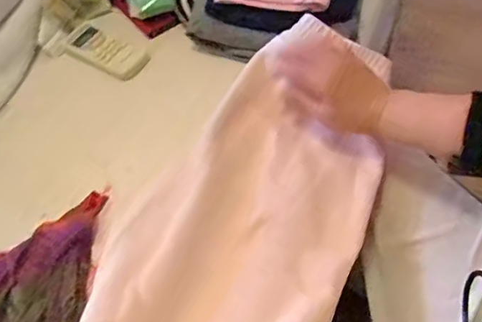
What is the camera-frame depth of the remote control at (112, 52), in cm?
70.1
